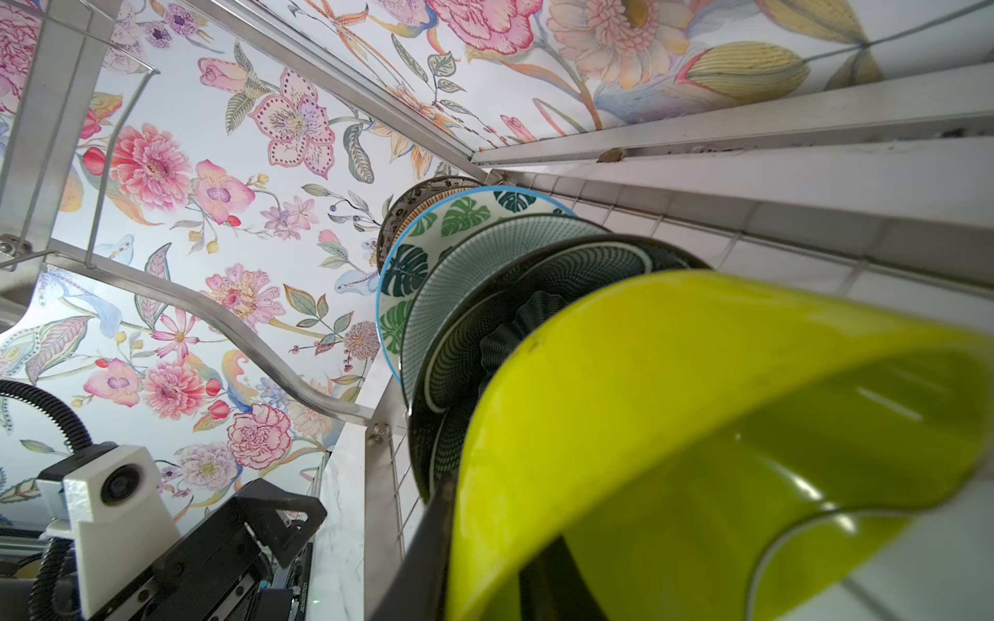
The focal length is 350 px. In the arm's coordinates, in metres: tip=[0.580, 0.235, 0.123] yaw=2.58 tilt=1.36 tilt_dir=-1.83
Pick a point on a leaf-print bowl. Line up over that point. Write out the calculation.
Leaf-print bowl: at (457, 216)
Going straight down, the gripper lands at: (673, 540)
Gap right in the image ≈ -0.001 m
Gap up in the image ≈ 0.109 m
Image right, in the arm's axes = (cos(yaw), sin(yaw)) = (cos(2.58), sin(2.58)) = (-0.846, 0.533)
Image up, in the arm's axes = (-sin(yaw), cos(yaw)) = (-0.533, -0.846)
Move = gap right × image right + gap up × image up = -0.001 × (-0.846, 0.533) + 0.109 × (-0.533, -0.846) = (-0.057, -0.093) m
Goal = tip + move = (0.580, 0.235) + (-0.057, -0.093) = (0.523, 0.142) m
Length of the move = √((-0.057)² + (-0.093)²) = 0.109 m
Already lined up (within 0.02 m)? 0.109 ≥ 0.02, so no
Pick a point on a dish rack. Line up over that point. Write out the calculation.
Dish rack: at (830, 192)
Going straight down, the gripper lands at: (673, 540)
Gap right in the image ≈ 0.104 m
Gap up in the image ≈ 0.103 m
Image right, in the arm's axes = (cos(yaw), sin(yaw)) = (cos(2.58), sin(2.58)) = (-0.846, 0.533)
Image up, in the arm's axes = (-sin(yaw), cos(yaw)) = (-0.533, -0.846)
Move = gap right × image right + gap up × image up = 0.104 × (-0.846, 0.533) + 0.103 × (-0.533, -0.846) = (-0.143, -0.032) m
Goal = tip + move = (0.580, 0.235) + (-0.143, -0.032) = (0.437, 0.203) m
Length of the move = √((-0.143)² + (-0.032)²) = 0.147 m
Already lined up (within 0.02 m)? 0.147 ≥ 0.02, so no
